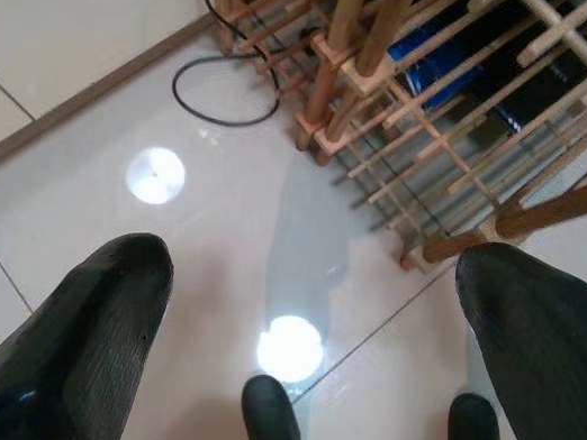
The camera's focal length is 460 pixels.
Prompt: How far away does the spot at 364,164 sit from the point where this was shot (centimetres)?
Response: about 71.6cm

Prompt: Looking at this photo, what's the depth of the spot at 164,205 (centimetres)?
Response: about 70.2cm

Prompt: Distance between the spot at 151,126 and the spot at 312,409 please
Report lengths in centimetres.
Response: about 49.5cm

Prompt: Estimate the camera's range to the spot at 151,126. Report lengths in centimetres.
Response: about 72.3cm

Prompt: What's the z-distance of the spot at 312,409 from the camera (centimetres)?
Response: about 65.6cm

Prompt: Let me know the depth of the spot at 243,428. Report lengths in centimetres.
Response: about 64.3cm

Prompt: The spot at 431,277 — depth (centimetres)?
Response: about 71.0cm

